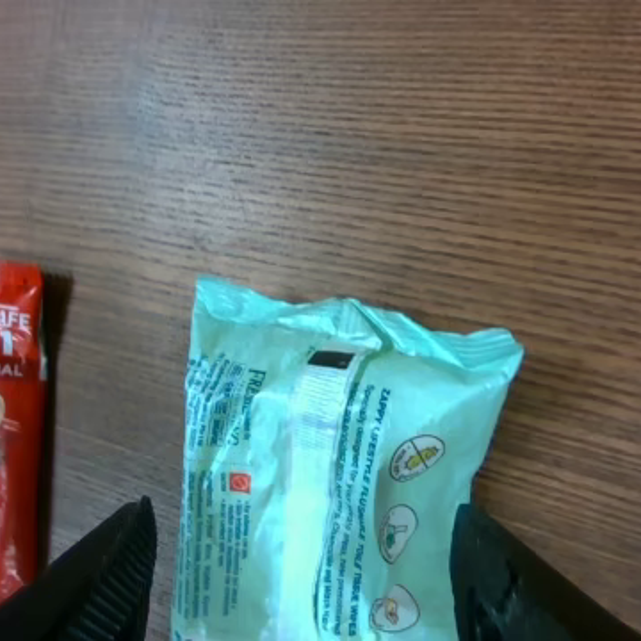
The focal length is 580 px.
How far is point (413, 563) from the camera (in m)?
0.12
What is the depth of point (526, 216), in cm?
14.3
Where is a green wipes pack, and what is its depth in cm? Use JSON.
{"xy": [346, 399], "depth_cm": 12.0}
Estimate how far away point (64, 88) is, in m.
0.19
